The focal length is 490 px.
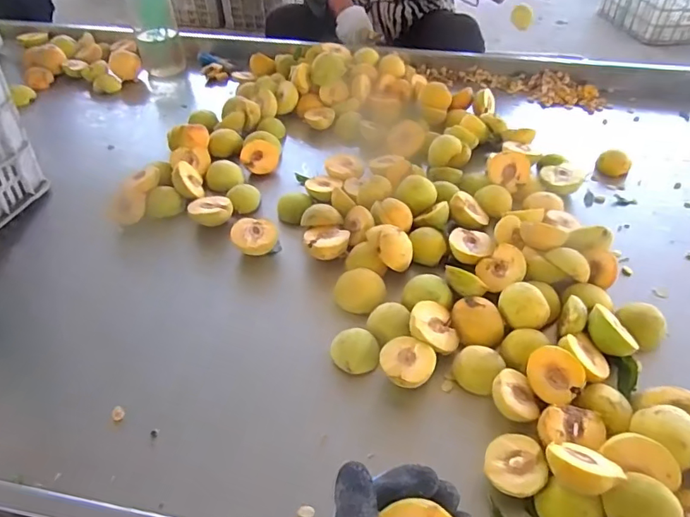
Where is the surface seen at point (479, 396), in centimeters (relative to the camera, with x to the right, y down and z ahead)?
(15.3, 15.7, 55.5)

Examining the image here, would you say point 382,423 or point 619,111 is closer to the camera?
point 382,423

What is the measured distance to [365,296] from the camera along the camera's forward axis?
0.662 meters

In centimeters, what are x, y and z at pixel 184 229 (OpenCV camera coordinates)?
(-25.8, -4.7, 79.7)

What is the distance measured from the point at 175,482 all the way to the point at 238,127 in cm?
62.7

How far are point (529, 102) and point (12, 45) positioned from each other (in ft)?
4.361

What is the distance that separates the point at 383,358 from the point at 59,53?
1.115 m

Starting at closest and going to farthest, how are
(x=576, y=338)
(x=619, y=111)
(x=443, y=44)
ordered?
(x=576, y=338) < (x=619, y=111) < (x=443, y=44)

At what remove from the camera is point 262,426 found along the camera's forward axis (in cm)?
81.9

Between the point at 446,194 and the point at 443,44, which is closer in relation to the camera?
the point at 446,194

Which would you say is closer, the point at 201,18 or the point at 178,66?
the point at 178,66

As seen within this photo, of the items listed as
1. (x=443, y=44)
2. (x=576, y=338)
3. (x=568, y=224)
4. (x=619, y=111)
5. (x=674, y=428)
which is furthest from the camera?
(x=443, y=44)

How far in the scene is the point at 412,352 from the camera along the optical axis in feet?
1.846

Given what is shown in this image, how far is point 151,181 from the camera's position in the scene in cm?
80.5

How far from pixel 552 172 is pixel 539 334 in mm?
356

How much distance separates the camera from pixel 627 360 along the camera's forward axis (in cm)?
58.2

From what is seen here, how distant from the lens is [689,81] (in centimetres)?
106.1

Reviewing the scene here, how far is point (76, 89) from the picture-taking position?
1.135 metres

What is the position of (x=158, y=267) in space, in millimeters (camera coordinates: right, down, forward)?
(-298, 14, 793)

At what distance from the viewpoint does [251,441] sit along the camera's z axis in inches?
31.76

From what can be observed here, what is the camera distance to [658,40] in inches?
89.04

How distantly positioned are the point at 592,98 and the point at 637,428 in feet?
2.666

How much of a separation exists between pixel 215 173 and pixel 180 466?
47.2 centimetres
